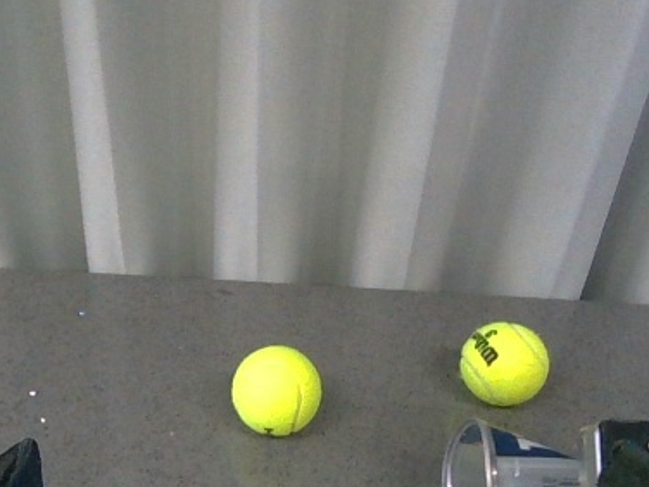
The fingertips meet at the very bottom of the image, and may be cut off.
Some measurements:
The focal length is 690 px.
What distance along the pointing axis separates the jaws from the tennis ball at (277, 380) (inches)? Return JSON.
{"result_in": 13.1}
